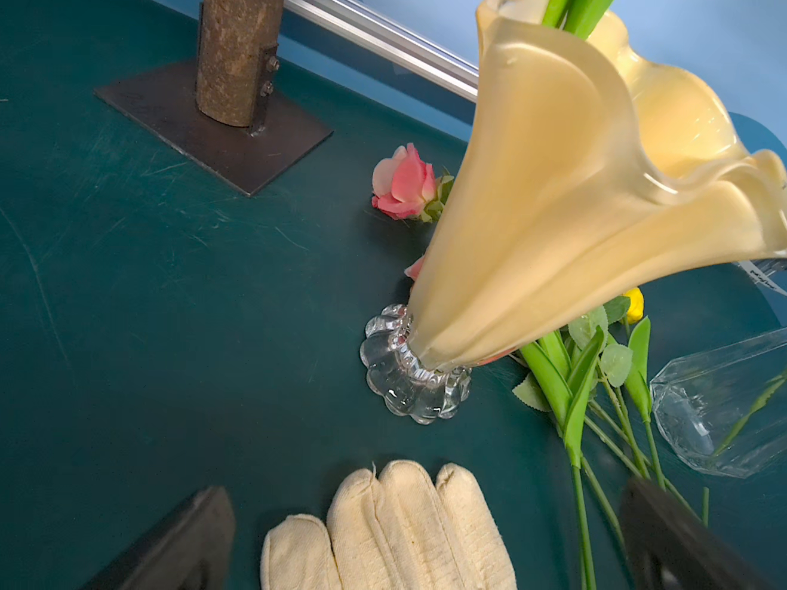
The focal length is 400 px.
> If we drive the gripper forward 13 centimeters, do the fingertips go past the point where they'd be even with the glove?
Yes.
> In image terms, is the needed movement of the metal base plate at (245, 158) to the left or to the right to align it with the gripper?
Right.
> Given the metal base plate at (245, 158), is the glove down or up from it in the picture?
Down.
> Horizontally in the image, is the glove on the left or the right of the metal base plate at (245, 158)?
Right.
